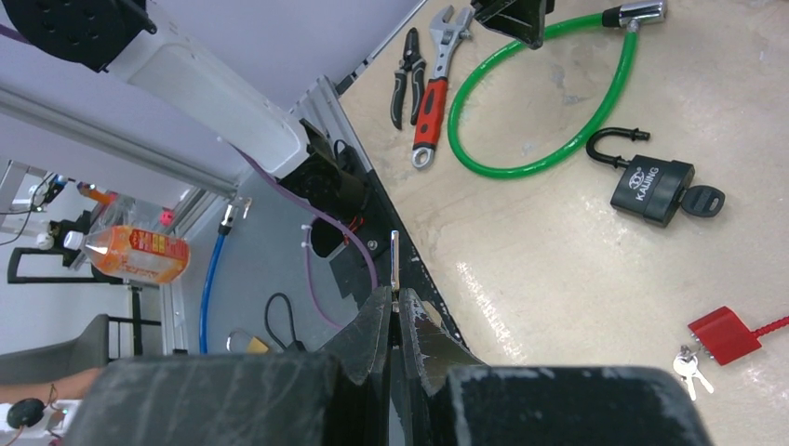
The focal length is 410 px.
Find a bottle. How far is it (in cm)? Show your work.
Pixel: (138, 255)
Endpoints: (121, 276), (131, 226)
Size in pixels = √((131 - 121)² + (276 - 226)²) = 51 px
Actual size ≈ 9.8 cm
Depth = focal length · actual size / size in pixels = 410 · 9.8 / 51 = 78.8 cm
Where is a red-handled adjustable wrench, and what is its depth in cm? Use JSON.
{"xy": [447, 32], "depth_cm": 57.5}
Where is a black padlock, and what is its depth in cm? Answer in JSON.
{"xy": [653, 190], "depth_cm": 34.6}
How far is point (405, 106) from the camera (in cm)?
60.1
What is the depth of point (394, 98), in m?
0.61
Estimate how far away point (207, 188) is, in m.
0.79
